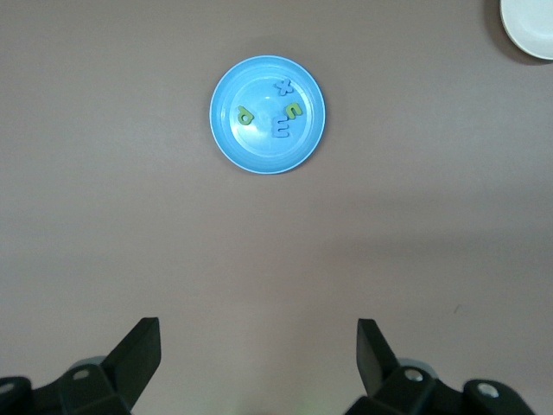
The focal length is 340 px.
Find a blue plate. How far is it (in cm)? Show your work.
Pixel: (268, 103)
Edge pixels: (267, 55), (267, 173)
Span in the image = 173 - 55 = 118 px
Real span ≈ 19.8 cm
Depth = focal length × real span / span in the image = 340 × 19.8 / 118 = 57.1 cm
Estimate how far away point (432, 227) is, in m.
0.619
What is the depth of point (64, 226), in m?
0.637
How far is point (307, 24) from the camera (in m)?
0.575
